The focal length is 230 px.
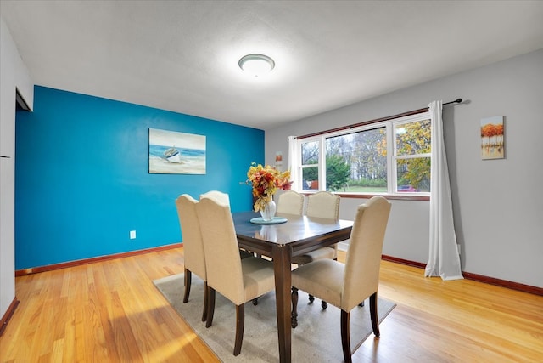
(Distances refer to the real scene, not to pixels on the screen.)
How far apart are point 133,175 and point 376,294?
11.6 ft

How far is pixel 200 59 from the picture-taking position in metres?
2.19

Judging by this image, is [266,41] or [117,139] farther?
[117,139]

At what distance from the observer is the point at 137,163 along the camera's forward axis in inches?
137

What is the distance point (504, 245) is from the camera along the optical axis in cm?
229

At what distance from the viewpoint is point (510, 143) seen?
2254 mm

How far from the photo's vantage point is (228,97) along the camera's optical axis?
10.5 feet

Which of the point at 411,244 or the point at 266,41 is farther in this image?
the point at 411,244

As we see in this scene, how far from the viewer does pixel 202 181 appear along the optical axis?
418 cm

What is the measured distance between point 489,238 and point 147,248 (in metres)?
4.44

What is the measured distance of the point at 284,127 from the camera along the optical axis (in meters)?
4.76

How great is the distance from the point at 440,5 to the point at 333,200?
1.73m

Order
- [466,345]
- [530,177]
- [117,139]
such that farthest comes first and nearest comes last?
[117,139], [530,177], [466,345]

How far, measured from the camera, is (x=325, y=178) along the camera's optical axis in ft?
13.4

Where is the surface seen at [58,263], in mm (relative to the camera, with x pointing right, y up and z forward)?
(-2710, -1045, 2859)

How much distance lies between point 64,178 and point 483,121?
500cm

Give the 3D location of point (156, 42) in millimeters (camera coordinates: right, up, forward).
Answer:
(-993, 1195, 1945)

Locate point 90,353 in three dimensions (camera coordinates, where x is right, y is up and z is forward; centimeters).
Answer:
(-116, -110, 144)

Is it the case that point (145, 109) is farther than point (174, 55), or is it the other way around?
point (145, 109)

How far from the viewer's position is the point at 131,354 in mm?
1436

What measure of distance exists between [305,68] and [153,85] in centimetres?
187

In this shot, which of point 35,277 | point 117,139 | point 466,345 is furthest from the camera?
point 117,139

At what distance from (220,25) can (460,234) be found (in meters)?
3.20
